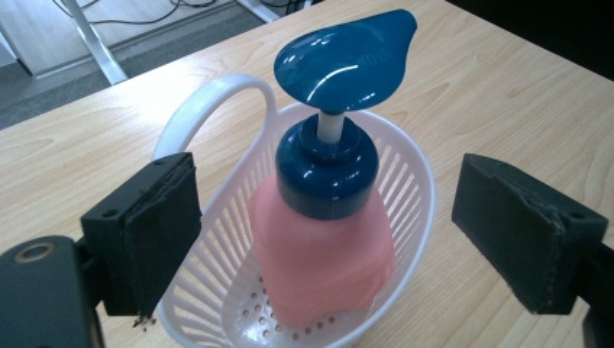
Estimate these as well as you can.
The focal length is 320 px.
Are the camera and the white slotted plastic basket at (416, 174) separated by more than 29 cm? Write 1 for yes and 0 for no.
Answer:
0
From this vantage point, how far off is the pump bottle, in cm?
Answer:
12.4
